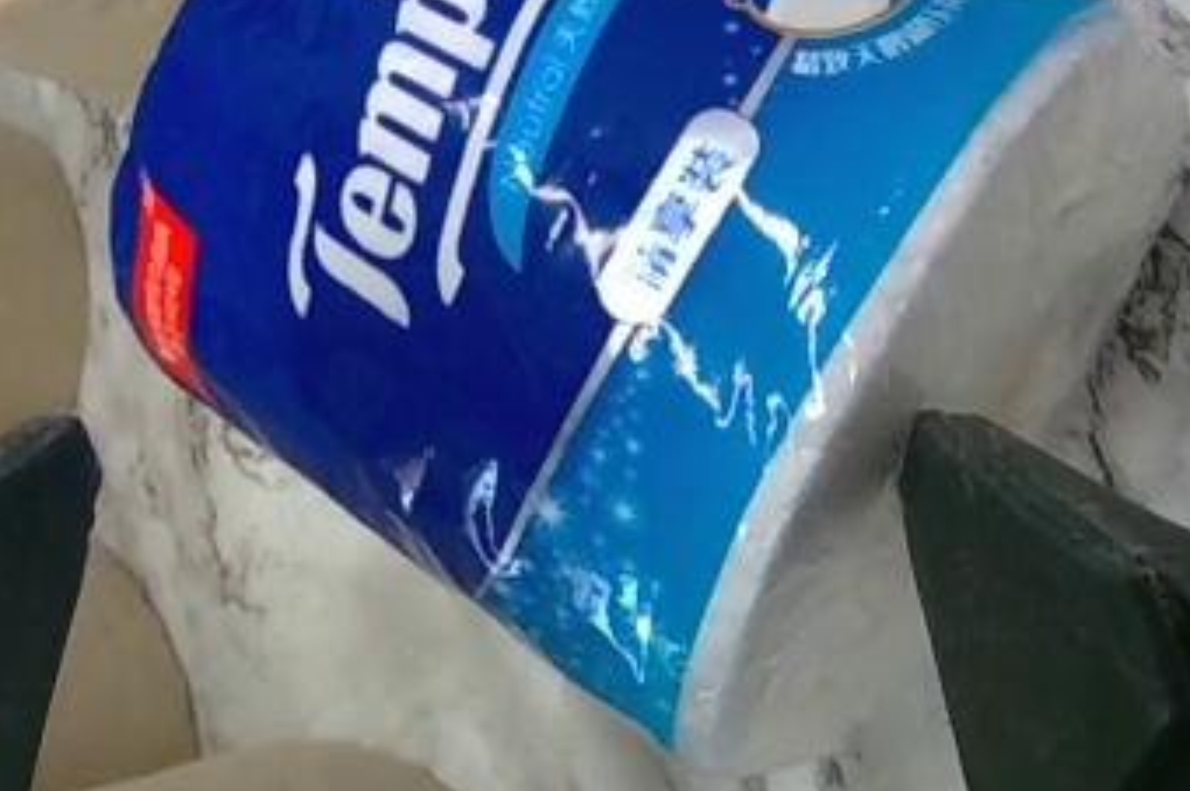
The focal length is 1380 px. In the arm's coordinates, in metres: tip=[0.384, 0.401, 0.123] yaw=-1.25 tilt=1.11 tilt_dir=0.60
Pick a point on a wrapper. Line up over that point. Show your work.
Wrapper: pixel (593, 302)
Going straight down, the gripper lands at: (509, 438)
Error right in the picture ≈ 0.012 m
Error up in the picture ≈ 0.014 m
Picture right, in the arm's axes = (cos(yaw), sin(yaw)) = (cos(-1.25), sin(-1.25)) = (0.315, -0.949)
Picture up, in the arm's axes = (-sin(yaw), cos(yaw)) = (0.949, 0.315)
Move = error right · picture right + error up · picture up = 0.012 · (0.315, -0.949) + 0.014 · (0.949, 0.315) = (0.017, -0.007) m
New position = tip + move = (0.384, 0.401) + (0.017, -0.007) = (0.401, 0.394) m
Distance to move = √(0.017² + (-0.007)²) = 0.018 m
Lined up to begin with (within 0.02 m)? 0.018 < 0.02, so yes
